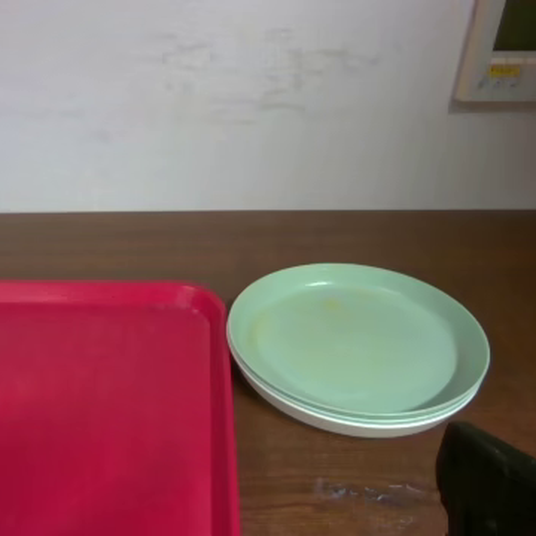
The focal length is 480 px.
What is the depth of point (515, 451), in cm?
7.8
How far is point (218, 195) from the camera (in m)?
0.622
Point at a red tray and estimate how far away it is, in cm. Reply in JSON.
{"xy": [79, 365], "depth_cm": 36.4}
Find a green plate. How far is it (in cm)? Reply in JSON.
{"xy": [353, 337], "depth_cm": 39.1}
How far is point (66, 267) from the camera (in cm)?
49.8
